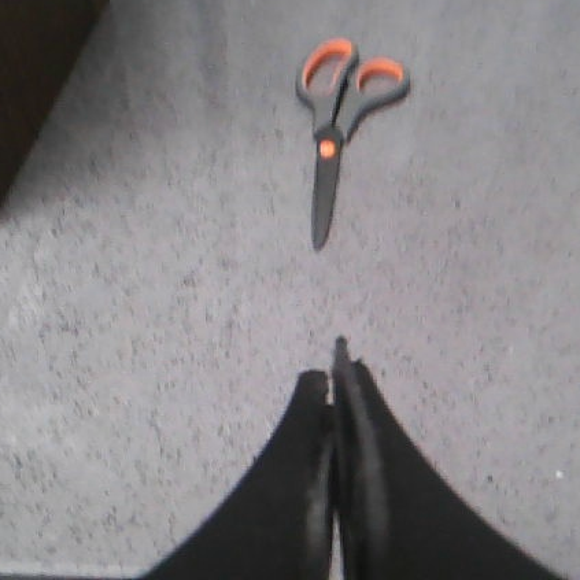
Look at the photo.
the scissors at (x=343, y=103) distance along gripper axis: 0.362 m
